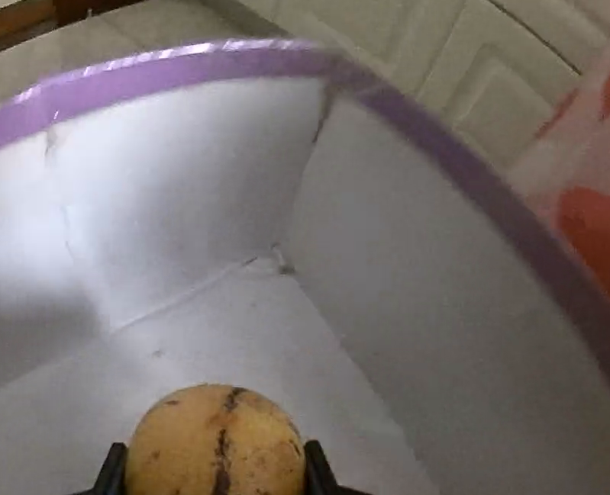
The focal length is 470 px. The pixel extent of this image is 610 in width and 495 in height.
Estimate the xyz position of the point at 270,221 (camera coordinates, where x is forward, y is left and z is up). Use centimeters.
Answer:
(19.8, 1.4, 1.1)

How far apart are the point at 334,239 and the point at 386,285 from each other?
1.12 inches

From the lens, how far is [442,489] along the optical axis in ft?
0.591

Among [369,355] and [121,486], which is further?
[369,355]

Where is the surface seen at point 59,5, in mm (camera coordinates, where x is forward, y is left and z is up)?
(1107, 653, 747)

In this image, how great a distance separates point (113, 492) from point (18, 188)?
0.277 ft

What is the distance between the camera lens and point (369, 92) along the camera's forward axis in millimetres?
140

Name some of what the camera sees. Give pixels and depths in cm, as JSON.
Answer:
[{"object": "yellow striped fruit", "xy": [214, 480], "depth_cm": 8.7}, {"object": "white box", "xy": [189, 182], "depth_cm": 15.4}]

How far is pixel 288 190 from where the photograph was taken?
0.186 metres

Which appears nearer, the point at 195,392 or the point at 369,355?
the point at 195,392

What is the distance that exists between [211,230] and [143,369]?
0.205 feet

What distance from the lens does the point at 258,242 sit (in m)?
0.206

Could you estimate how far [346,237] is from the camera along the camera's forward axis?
0.178 meters

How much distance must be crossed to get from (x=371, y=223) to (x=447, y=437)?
0.089 meters

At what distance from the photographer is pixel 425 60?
2.725 ft

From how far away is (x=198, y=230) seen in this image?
176 millimetres

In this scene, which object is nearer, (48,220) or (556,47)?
(48,220)

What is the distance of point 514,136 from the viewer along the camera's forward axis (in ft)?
2.528
